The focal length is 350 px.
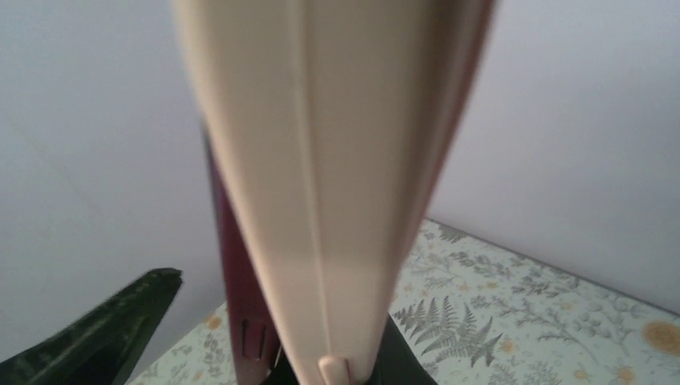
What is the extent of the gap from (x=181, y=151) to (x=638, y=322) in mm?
742

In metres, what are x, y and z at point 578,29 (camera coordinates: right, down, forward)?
(0.205, -0.144, 0.295)

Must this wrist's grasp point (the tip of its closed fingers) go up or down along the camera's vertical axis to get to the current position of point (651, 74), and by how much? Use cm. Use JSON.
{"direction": "up", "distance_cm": 13.2}

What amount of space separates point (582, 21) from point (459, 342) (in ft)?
1.29

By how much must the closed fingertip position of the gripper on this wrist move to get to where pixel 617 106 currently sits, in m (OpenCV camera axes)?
(0.248, -0.115, 0.214)

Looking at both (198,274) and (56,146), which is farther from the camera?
(198,274)

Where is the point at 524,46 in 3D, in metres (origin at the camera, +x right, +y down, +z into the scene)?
(0.181, -0.148, 0.338)

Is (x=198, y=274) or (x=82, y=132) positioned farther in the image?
(x=198, y=274)

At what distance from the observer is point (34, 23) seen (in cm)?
49.9

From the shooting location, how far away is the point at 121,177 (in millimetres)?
610

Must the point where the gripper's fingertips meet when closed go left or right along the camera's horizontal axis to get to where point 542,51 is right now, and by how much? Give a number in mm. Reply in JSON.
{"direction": "right", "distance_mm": 192}

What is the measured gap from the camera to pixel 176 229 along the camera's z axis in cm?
68.7

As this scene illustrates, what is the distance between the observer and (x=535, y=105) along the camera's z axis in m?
0.37

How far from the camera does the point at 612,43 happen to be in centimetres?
28.3

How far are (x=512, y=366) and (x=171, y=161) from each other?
2.108ft

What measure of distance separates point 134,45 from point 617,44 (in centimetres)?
65.7

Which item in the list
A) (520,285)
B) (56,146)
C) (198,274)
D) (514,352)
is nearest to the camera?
(514,352)

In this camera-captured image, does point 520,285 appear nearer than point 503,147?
No

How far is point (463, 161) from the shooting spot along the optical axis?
1.672ft

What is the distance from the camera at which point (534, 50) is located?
334 mm

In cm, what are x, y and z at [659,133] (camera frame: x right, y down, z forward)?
(27.8, -5.4, 29.8)

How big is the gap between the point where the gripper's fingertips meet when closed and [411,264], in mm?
532

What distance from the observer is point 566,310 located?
443 mm

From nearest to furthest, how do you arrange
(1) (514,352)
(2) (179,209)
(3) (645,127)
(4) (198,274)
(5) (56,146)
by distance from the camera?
(3) (645,127) < (1) (514,352) < (5) (56,146) < (2) (179,209) < (4) (198,274)

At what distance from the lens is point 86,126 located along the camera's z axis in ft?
1.85

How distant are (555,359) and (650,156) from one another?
0.819 ft

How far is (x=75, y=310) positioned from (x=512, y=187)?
76.7cm
